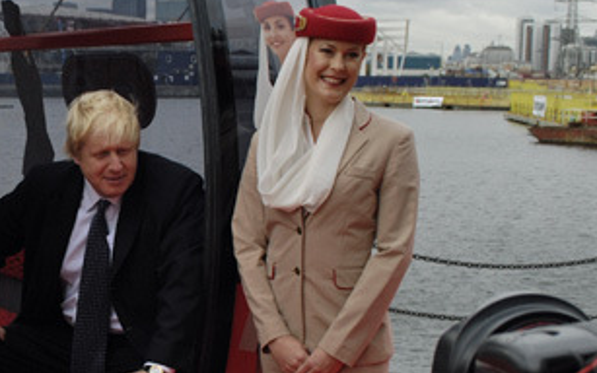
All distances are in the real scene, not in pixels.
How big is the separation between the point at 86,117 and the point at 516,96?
6620 cm

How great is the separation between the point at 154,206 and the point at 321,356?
2.38 feet

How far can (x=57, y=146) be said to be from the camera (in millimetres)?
4917

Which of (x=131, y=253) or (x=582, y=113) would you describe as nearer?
(x=131, y=253)

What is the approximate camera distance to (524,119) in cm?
6054

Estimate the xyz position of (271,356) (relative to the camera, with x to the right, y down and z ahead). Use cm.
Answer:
(-7, 47, 323)

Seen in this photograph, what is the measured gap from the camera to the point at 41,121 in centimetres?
497

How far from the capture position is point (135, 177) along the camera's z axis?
3.58 m

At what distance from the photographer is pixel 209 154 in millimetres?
3253

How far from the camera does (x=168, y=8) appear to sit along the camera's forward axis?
4105 millimetres

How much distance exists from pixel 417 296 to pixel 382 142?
11.7 meters

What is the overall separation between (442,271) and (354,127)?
13823 mm

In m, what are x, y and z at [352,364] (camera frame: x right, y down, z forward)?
(0.14, 0.47, 3.14)

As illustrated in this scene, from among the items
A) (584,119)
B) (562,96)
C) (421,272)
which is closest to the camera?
(421,272)

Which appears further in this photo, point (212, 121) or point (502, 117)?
point (502, 117)

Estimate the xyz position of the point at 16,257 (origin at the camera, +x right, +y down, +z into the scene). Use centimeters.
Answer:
(-111, 28, 461)

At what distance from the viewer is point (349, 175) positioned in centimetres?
318

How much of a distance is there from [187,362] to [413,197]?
2.56 ft

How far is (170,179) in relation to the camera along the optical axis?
3535 millimetres

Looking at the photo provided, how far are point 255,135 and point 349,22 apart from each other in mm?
394

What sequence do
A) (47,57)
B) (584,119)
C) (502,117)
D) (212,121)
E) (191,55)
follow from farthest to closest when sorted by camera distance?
(502,117) → (584,119) → (47,57) → (191,55) → (212,121)

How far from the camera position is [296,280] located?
321cm

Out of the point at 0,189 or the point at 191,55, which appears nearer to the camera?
the point at 191,55
